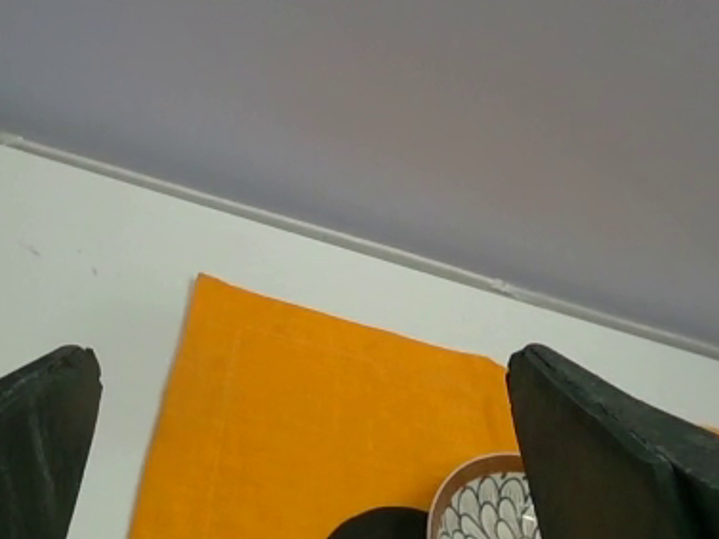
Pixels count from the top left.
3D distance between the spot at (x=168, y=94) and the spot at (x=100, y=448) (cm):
36
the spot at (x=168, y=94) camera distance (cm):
71
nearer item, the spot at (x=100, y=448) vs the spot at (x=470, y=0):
spot at (x=100, y=448)
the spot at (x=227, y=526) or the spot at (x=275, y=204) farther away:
spot at (x=275, y=204)
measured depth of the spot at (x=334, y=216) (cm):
80
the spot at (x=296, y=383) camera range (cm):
61
